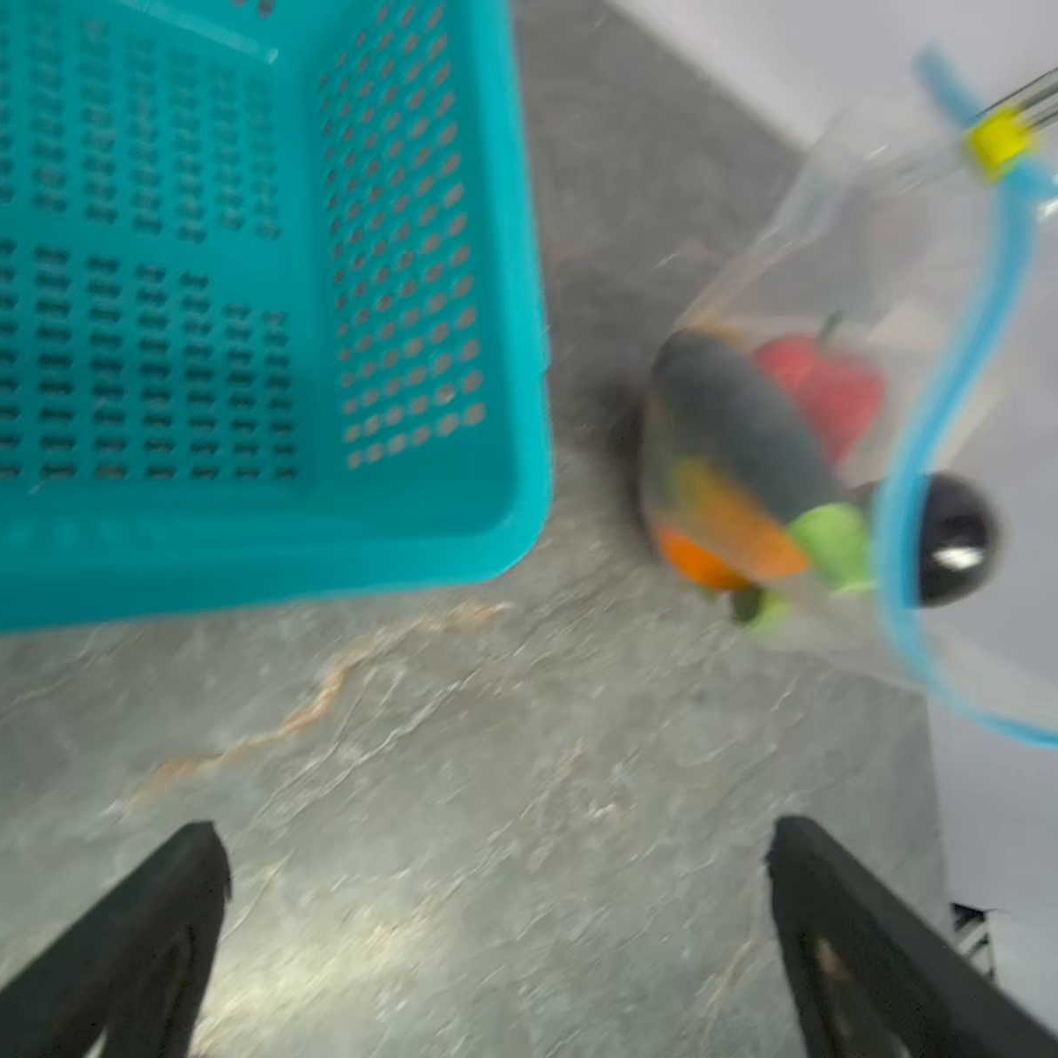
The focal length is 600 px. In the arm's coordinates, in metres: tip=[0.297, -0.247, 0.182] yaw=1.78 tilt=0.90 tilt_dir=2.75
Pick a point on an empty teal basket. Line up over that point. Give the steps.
Empty teal basket: pixel (86, 569)
Going straight down, the gripper lands at: (224, 755)
Offset right in the image ≈ -0.055 m
Offset up in the image ≈ 0.046 m
Image right, in the arm's axes = (cos(yaw), sin(yaw)) = (cos(1.78), sin(1.78)) = (-0.208, 0.978)
Image up, in the arm's axes = (-sin(yaw), cos(yaw)) = (-0.978, -0.208)
Move = offset right × image right + offset up × image up = -0.055 × (-0.208, 0.978) + 0.046 × (-0.978, -0.208) = (-0.034, -0.063) m
New position = tip + move = (0.297, -0.247) + (-0.034, -0.063) = (0.263, -0.310) m
Length of the move = √((-0.034)² + (-0.063)²) = 0.072 m
Lined up to begin with (within 0.02 m)? 0.072 ≥ 0.02, so no
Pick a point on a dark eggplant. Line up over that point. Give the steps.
Dark eggplant: pixel (735, 430)
Going straight down, the gripper lands at: (224, 755)
Offset right in the image ≈ 0.170 m
Offset up in the image ≈ 0.123 m
Image right, in the arm's axes = (cos(yaw), sin(yaw)) = (cos(1.78), sin(1.78)) = (-0.208, 0.978)
Image up, in the arm's axes = (-sin(yaw), cos(yaw)) = (-0.978, -0.208)
Move = offset right × image right + offset up × image up = 0.170 × (-0.208, 0.978) + 0.123 × (-0.978, -0.208) = (-0.156, 0.141) m
New position = tip + move = (0.297, -0.247) + (-0.156, 0.141) = (0.141, -0.106) m
Length of the move = √((-0.156)² + 0.141²) = 0.210 m
Lined up to begin with (within 0.02 m)? 0.210 ≥ 0.02, so no
